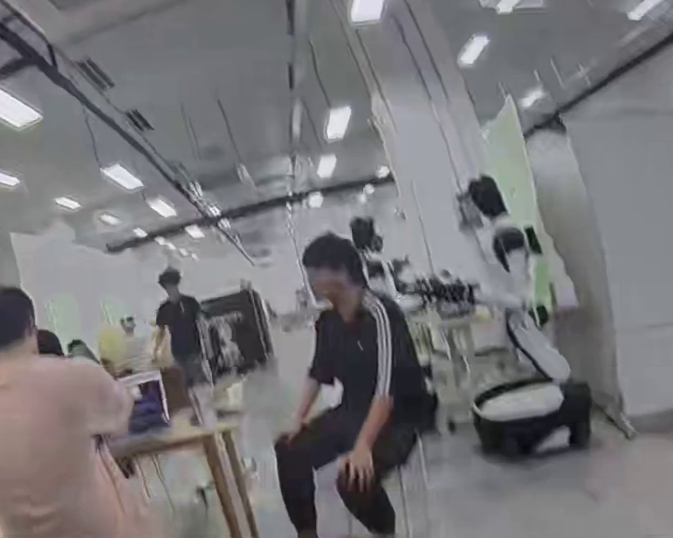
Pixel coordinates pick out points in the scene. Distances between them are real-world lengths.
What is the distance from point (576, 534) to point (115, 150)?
7541 mm

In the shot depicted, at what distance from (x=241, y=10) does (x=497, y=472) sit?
5.965 metres

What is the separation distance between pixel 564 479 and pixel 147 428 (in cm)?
203.7

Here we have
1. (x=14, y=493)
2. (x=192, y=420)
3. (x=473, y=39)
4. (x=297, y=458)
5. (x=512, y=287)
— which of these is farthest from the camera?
(x=473, y=39)

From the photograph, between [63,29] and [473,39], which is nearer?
[63,29]

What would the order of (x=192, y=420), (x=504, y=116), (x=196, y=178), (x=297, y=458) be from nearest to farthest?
(x=192, y=420), (x=297, y=458), (x=504, y=116), (x=196, y=178)

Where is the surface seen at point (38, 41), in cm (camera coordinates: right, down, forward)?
(-232.3, -221.6, 370.2)

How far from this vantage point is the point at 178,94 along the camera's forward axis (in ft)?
23.851

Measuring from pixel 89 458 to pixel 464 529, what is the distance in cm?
166.3

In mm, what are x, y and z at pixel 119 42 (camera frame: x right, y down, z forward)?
(-2498, -3163, 5916)

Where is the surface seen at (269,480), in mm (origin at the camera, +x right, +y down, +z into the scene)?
(-397, 1373, 3048)

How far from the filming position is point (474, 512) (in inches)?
84.36

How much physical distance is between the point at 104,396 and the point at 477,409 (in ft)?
7.516

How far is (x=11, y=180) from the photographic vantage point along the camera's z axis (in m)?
6.881

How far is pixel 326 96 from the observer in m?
7.435

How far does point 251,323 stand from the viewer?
25.444 ft

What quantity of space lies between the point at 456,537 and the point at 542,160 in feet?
8.497

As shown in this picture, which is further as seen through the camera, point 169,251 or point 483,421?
point 169,251

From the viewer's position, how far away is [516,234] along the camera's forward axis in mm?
2741

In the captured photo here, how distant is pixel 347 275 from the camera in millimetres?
1954

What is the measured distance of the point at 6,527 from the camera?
925 mm

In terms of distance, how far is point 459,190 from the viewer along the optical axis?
579.5cm
